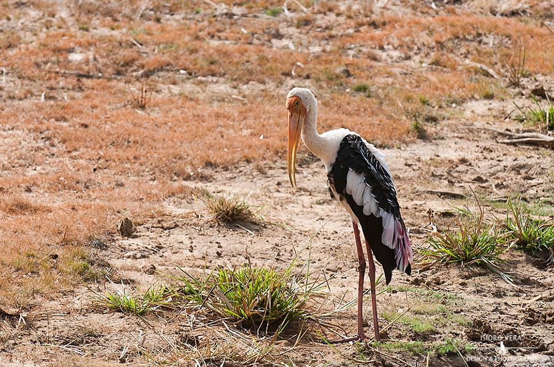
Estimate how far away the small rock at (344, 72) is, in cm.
2507.8
